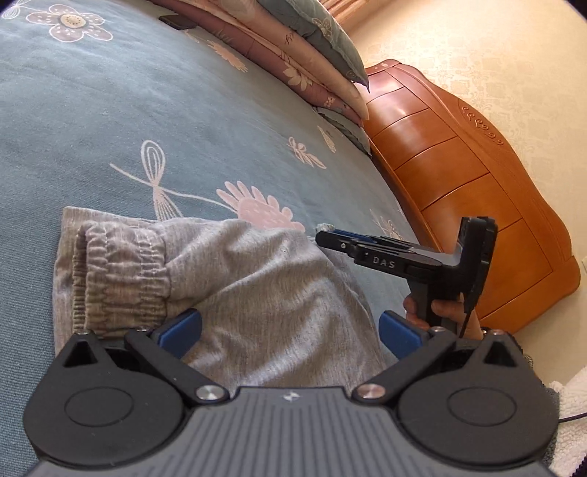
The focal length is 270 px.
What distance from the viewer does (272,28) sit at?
708 mm

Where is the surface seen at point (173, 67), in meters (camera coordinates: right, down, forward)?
(-0.193, -0.298, 0.349)

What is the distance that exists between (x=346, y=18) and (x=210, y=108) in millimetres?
2382

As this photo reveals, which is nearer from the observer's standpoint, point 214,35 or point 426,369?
point 426,369

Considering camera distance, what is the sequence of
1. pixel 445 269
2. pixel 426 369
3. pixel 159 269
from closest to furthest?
pixel 426 369, pixel 159 269, pixel 445 269

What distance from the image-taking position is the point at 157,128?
0.824 ft

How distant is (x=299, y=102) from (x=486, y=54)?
140.2 centimetres

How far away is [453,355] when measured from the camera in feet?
0.26

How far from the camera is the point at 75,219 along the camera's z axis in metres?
0.13

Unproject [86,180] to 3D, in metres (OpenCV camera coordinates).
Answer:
(-0.153, -0.051, 0.159)

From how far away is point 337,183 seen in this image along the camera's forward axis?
61.7 cm

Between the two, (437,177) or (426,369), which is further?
(437,177)

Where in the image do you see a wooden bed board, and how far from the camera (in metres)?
(458,183), 1.002 metres

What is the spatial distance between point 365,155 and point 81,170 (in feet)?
4.12

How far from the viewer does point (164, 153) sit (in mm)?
240

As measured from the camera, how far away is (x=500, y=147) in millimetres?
954

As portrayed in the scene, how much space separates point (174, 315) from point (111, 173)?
13.9 centimetres

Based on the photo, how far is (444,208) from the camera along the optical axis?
1009mm
